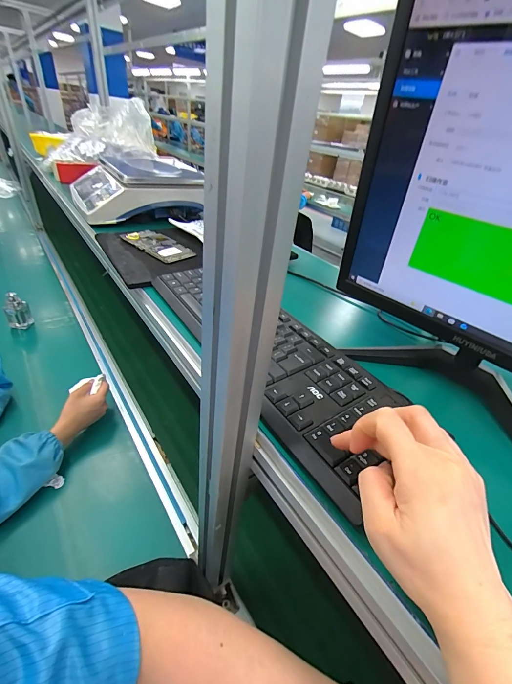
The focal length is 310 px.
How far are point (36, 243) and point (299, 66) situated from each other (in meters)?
1.749

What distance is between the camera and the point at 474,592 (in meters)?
0.157

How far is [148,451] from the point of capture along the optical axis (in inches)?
28.68

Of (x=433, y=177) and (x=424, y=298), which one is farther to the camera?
(x=424, y=298)

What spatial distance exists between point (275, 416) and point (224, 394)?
71 mm

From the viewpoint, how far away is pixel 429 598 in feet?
0.537

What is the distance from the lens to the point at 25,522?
58.1cm

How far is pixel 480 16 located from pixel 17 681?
1.826 feet

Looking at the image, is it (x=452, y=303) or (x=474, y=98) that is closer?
(x=474, y=98)

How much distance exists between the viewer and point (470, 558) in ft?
0.534

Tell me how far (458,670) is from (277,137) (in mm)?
273

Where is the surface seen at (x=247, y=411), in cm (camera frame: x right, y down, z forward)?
(-0.7, 5.9, 26.2)

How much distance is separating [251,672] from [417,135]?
1.575 feet

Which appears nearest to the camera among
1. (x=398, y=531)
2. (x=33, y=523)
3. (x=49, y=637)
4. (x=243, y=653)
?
(x=398, y=531)

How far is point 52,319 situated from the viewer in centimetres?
109.4

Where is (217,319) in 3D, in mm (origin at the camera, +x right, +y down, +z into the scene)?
(-27, -16, 215)

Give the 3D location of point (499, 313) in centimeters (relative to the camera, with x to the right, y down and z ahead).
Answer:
(24.6, -2.9, 31.3)

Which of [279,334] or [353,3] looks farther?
[353,3]

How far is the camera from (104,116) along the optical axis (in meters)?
1.114

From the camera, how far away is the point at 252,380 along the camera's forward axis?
0.246 metres

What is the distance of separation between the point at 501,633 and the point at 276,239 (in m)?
0.228

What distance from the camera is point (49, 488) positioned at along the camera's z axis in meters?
0.628

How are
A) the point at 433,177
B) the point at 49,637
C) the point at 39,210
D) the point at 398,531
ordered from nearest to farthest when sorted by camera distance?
the point at 398,531, the point at 49,637, the point at 433,177, the point at 39,210
